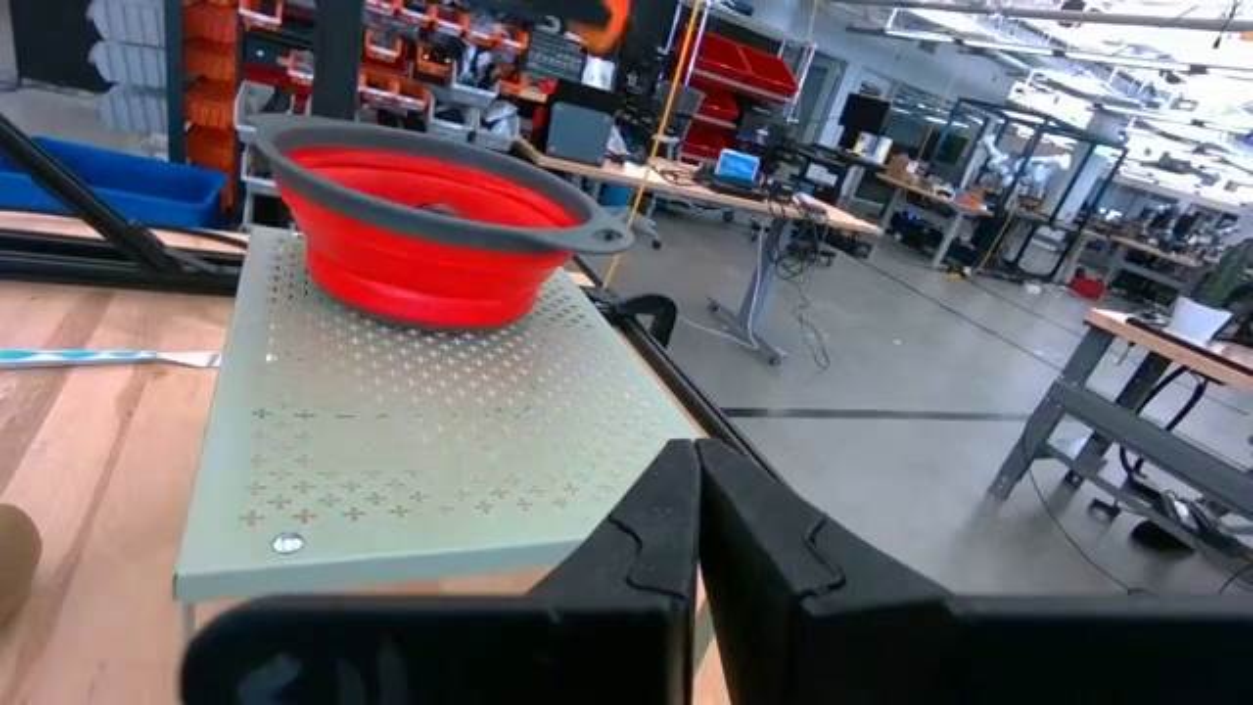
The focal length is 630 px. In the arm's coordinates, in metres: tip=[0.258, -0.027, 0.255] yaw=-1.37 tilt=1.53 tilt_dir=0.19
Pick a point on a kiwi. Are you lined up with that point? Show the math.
Kiwi: pixel (20, 535)
Spot straight below the gripper: below the image
Offset right in the image: about -0.271 m
Offset up in the image: about 0.154 m
Image right, in the arm's axes = (cos(yaw), sin(yaw)) = (cos(-1.37), sin(-1.37)) = (0.199, -0.980)
Image up, in the arm's axes = (-sin(yaw), cos(yaw)) = (0.980, 0.199)
Move = offset right * image right + offset up * image up = -0.271 * (0.199, -0.980) + 0.154 * (0.980, 0.199) = (0.097, 0.296) m
Goal = tip + move = (0.258, -0.027) + (0.097, 0.296) = (0.355, 0.269) m
Length of the move = sqrt(0.097^2 + 0.296^2) = 0.311 m
Lined up (within 0.02 m)? 0.311 >= 0.02, so no
